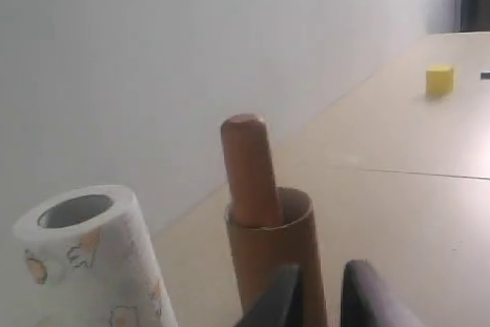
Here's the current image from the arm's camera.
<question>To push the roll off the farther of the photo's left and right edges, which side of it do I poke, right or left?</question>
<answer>left</answer>
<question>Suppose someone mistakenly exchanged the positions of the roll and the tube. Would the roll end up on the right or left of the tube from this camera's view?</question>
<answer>right</answer>
